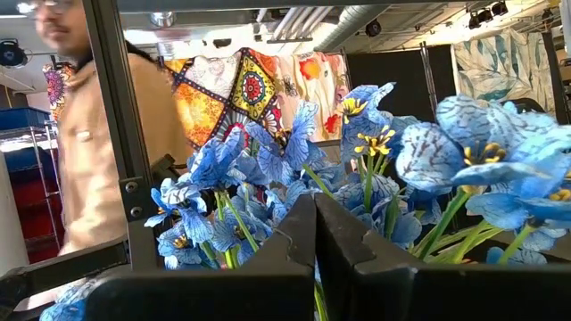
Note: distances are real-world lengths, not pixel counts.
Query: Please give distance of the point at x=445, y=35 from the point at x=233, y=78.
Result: 3.3 m
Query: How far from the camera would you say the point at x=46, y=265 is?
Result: 0.4 m
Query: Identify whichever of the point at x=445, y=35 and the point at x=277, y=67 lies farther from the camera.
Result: the point at x=445, y=35
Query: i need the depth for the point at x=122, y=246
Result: 0.4 m
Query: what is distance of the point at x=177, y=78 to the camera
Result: 1.8 m
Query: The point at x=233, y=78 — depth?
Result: 1.9 m
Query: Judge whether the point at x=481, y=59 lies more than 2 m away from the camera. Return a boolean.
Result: true
